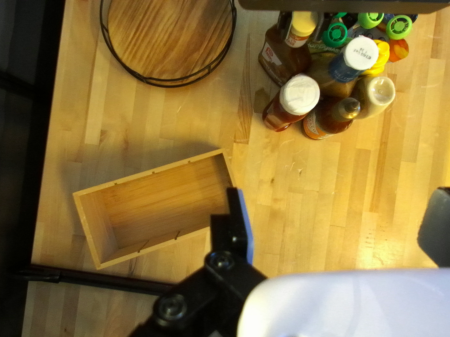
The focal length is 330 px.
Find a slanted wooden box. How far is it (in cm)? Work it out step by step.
Pixel: (143, 211)
Edges: (84, 231), (233, 185)
Apparent span = sqrt((233 - 84)**2 + (231 - 185)**2) = 156 px
Real span ~ 26.5 cm
Distance = focal length * real span / apparent span = 330 * 26.5 / 156 = 56.1 cm
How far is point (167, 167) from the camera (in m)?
0.54
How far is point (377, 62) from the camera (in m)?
0.47
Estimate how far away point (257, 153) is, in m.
0.61
